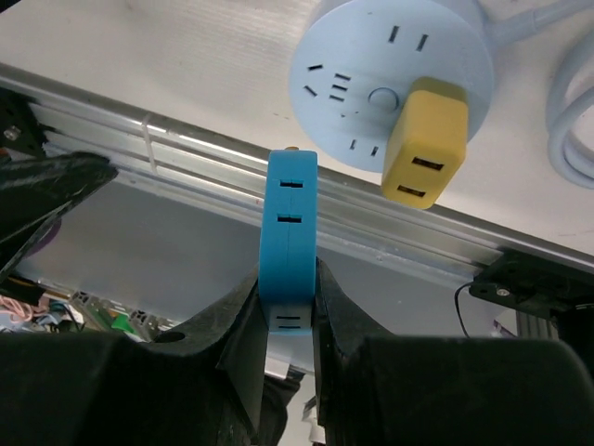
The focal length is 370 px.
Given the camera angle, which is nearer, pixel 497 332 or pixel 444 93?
pixel 444 93

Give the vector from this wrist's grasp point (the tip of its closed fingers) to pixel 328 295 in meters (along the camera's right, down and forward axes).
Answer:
(0.012, 0.002, -0.047)

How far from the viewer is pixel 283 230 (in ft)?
0.36

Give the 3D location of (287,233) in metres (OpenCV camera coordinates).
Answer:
(-0.005, 0.004, 0.109)

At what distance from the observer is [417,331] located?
0.45 metres

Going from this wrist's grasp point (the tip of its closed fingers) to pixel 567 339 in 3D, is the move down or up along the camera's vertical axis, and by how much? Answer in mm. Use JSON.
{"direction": "down", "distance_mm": 76}

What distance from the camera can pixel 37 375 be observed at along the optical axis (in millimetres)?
31

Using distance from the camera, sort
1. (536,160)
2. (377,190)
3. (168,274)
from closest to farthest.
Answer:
(536,160)
(377,190)
(168,274)

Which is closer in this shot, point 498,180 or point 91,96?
point 498,180

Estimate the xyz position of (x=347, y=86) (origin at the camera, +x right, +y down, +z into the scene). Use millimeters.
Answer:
(22, -67, 181)

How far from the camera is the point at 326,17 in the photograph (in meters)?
0.16

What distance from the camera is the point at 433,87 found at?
0.533ft

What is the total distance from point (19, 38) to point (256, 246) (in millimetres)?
251

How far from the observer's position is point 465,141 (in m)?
0.14

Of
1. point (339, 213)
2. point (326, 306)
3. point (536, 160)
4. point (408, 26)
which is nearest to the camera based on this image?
point (326, 306)

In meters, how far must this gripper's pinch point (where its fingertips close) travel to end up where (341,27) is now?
0.11

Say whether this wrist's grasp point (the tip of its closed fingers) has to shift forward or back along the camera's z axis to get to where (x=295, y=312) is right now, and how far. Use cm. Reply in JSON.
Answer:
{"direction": "back", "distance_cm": 6.0}

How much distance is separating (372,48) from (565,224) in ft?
0.63

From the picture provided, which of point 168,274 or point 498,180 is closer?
point 498,180

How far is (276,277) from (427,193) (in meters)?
0.09

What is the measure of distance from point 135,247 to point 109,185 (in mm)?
126

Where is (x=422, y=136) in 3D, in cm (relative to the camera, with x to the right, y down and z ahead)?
(4.7, -3.4, 14.4)

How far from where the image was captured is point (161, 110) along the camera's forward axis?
0.27 metres

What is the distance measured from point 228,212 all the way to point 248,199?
0.100 feet

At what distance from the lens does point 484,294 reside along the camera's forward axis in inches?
13.04

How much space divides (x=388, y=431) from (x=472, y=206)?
261 millimetres

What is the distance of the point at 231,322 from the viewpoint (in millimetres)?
82
